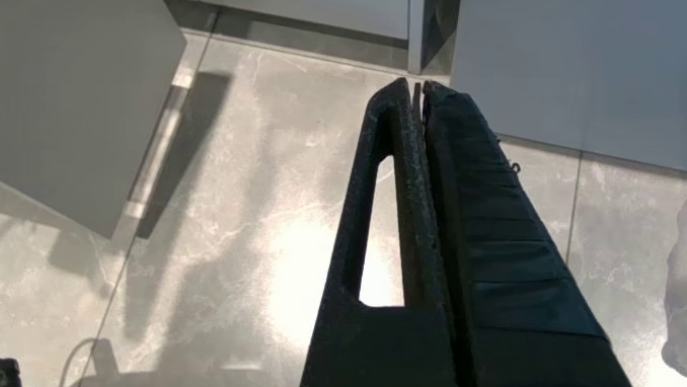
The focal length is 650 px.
Question: Check: point 92,369 nearer than 44 centimeters to camera? Return JSON.
Answer: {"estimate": false}

Question: Depth to point 685,175, please. Report lengths in centimeters. Return JSON.
Answer: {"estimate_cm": 82.9}

Question: Can you tell how far point 184,319 is from the camera? Report lengths in centimeters. Return JSON.
Answer: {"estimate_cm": 85.5}

Question: From where the camera is, is point 374,46 the more distant one compared to point 675,350? Return JSON.
Answer: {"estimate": true}

Question: What is the distance between the camera and point 381,222? Report lengths in centimeters. Return JSON.
Answer: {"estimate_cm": 87.2}

